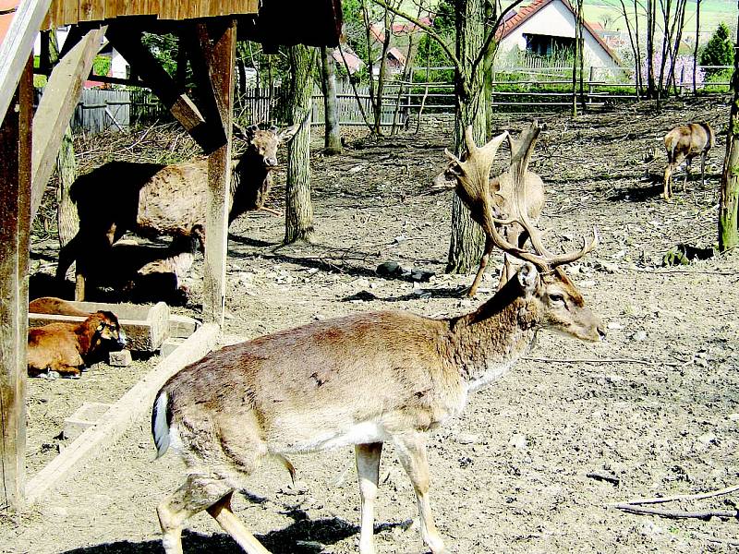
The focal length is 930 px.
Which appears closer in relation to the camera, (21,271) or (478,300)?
(21,271)

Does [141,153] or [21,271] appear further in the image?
[141,153]

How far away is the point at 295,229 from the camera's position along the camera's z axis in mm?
15320

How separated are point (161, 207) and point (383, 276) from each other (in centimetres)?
317

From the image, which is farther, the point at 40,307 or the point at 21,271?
the point at 40,307

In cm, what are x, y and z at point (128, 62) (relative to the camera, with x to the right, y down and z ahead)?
(-243, -217, 943)

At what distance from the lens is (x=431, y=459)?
21.5ft

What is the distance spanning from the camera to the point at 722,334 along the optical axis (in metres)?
8.85

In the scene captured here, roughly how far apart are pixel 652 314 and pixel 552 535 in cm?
485

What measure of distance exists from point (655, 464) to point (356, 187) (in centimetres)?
1477

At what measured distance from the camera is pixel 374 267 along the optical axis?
44.1 feet

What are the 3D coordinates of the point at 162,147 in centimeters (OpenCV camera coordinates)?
(-497, -311, 2241)

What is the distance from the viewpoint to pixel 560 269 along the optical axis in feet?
18.8

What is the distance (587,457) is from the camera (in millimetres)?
6465

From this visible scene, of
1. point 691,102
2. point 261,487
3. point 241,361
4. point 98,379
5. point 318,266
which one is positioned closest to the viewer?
point 241,361

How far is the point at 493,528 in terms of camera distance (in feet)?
17.9

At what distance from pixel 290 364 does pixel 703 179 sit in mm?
13778

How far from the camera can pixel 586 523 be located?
547 centimetres

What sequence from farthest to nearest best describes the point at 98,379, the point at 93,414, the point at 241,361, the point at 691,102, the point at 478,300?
the point at 691,102, the point at 478,300, the point at 98,379, the point at 93,414, the point at 241,361

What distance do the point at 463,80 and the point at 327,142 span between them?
13.2 meters

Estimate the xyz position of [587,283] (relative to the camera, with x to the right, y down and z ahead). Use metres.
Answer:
(2.58, 0.08, 11.02)

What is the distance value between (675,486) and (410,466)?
1.93 metres

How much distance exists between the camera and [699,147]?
56.3ft
